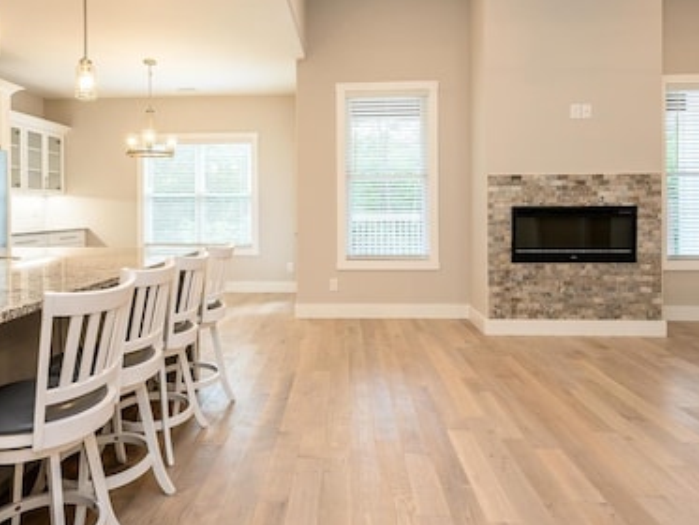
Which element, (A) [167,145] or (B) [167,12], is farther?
(A) [167,145]

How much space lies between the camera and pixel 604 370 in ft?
12.6

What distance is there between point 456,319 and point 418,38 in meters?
2.95

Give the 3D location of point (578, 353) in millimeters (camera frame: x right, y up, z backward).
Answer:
(1798, -695, -4226)

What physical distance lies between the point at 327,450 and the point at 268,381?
1.07m

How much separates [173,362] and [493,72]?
3683mm

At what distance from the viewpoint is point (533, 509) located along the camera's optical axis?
6.89 feet

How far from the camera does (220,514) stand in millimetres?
1997

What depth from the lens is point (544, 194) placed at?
15.4ft

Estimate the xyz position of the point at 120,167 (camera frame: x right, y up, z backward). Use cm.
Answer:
(-340, 141, -707)

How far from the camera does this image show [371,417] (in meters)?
2.93

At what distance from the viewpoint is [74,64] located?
5.21m

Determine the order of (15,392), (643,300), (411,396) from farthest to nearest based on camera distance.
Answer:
1. (643,300)
2. (411,396)
3. (15,392)

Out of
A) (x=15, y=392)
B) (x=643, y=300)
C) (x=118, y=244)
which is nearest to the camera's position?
(x=15, y=392)

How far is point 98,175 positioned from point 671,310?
7.42 metres

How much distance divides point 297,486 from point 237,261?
5.36 meters

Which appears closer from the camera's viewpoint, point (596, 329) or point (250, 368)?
point (250, 368)

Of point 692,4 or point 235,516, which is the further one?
point 692,4

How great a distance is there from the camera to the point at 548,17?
453cm

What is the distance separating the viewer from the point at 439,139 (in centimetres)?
521

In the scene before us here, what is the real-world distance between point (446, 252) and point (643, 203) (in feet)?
5.94

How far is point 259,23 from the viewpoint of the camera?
4.10 metres

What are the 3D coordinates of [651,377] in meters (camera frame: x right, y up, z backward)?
(2.04, -0.76, -3.68)
